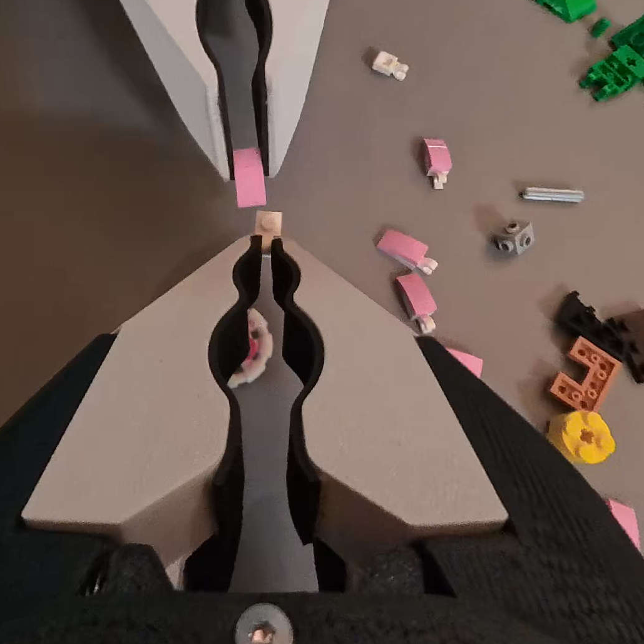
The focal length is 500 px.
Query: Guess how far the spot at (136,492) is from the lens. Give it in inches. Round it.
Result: Approximately 3 inches
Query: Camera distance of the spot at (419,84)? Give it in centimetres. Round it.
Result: Approximately 21 centimetres
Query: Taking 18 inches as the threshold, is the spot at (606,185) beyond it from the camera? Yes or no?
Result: No
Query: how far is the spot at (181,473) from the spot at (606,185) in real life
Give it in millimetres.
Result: Approximately 210 millimetres
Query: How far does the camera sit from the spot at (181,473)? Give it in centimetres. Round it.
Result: Approximately 7 centimetres
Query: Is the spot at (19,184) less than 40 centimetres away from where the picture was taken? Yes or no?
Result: Yes
